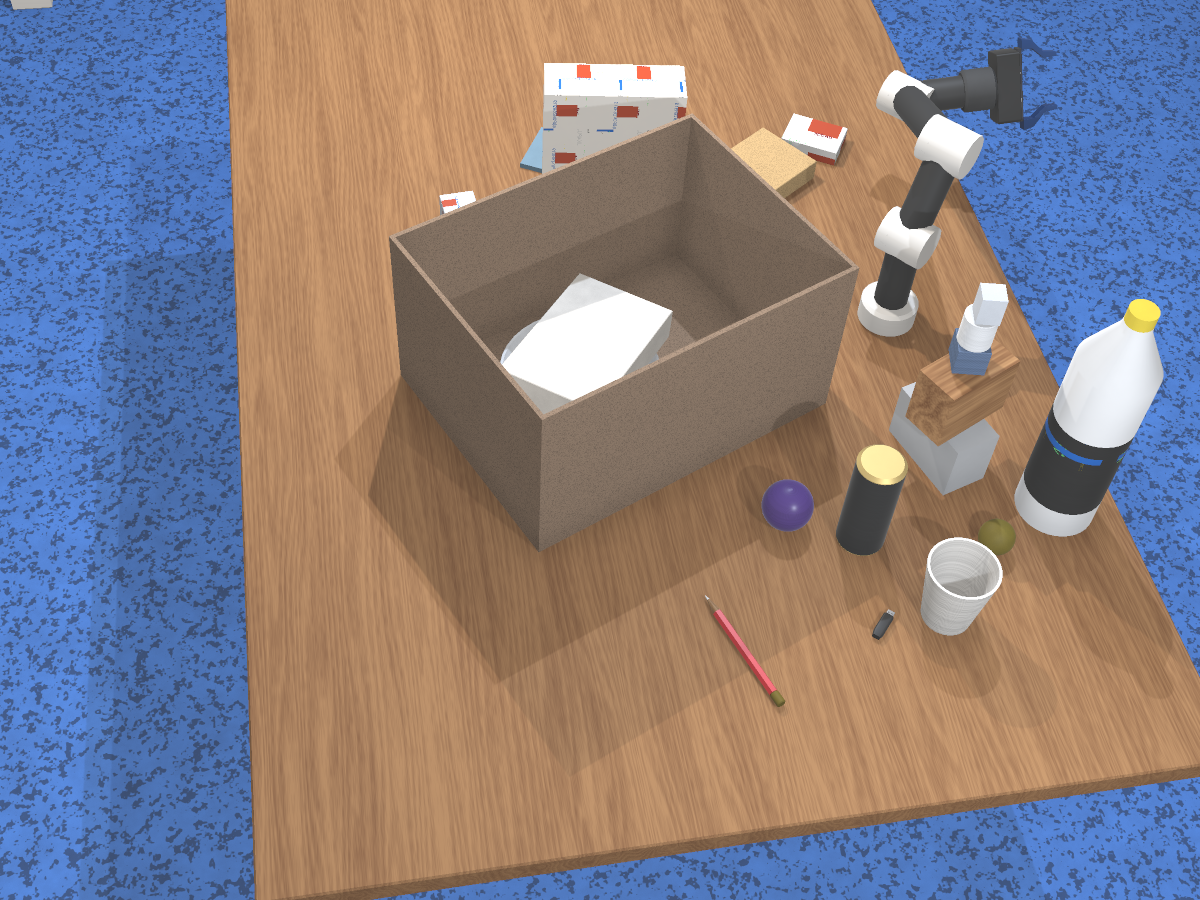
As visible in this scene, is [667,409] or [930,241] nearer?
[667,409]

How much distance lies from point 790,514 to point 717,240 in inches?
15.14

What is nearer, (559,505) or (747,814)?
(747,814)

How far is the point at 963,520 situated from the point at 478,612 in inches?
21.53

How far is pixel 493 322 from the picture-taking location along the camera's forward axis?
5.845ft

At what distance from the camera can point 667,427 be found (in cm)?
158.3

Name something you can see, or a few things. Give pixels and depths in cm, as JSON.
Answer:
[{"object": "box", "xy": [587, 342], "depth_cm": 168.0}]

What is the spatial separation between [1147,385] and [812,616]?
407 mm

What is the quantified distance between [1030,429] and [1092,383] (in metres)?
0.273

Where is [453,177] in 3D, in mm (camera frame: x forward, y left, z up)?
(1979, 194, 360)

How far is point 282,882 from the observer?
1.362 m

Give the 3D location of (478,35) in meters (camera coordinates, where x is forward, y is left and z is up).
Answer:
(2.177, 0.177, 0.603)

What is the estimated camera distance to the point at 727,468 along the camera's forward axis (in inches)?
66.54

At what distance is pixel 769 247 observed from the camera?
1.710 meters

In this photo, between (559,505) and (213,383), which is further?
(213,383)

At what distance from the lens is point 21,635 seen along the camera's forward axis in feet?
7.775

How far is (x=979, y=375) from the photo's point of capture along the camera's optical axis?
1.592 meters

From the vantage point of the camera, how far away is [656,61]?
2157mm
